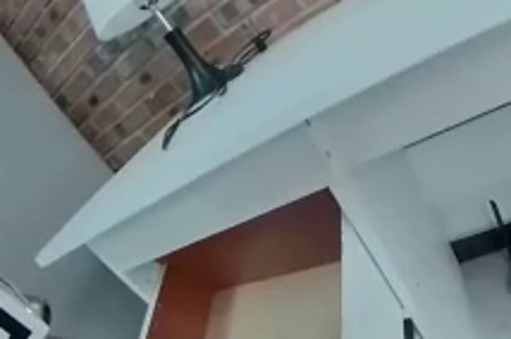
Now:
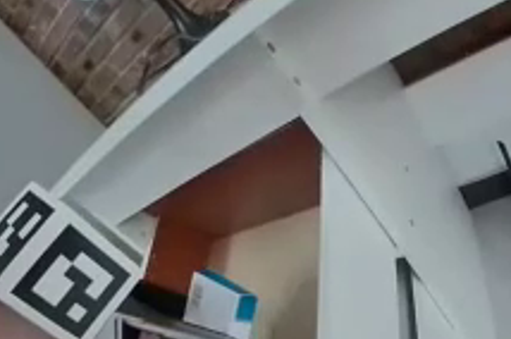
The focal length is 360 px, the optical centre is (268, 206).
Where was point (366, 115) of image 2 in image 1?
[379, 181]
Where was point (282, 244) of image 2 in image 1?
[294, 300]
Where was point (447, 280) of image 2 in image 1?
[444, 336]
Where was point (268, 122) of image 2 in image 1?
[297, 190]
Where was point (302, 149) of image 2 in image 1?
[321, 213]
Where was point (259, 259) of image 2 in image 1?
[267, 311]
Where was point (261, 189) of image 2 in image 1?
[274, 245]
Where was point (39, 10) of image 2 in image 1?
[50, 41]
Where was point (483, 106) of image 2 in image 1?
[478, 167]
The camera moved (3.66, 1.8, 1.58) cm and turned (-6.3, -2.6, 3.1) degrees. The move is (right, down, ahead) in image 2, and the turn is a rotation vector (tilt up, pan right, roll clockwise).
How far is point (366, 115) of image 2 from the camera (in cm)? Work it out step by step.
Match in image 1: (379, 181)
Lens distortion: small
Without the rotation = (379, 181) rotated by (6.3, 2.6, -3.1) degrees = (396, 133)
Parallax in x = 396 - 366 = 30 px
Pixels from centre = 396 - 268 = 128 px
Depth = (focal length * move right - pixels from centre * move ahead) / parallax = (360 * 3.66 - 128 * 1.58) / 30 = (1317.6 - 202.24) / 30 = 1115.36 / 30 = 37.2 cm
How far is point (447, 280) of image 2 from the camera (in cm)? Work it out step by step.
Match in image 1: (444, 336)
Lens distortion: too large to triangulate
Depth: about 44.8 cm
